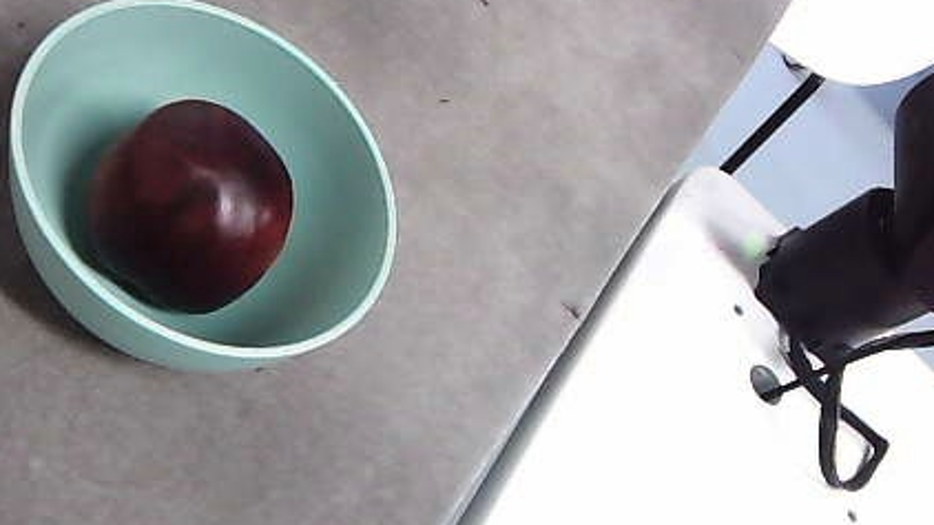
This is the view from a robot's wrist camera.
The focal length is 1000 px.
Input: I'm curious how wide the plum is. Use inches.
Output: 2.2
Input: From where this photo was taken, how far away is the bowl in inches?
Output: 12.4
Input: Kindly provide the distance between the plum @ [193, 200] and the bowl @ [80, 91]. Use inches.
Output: 2.4
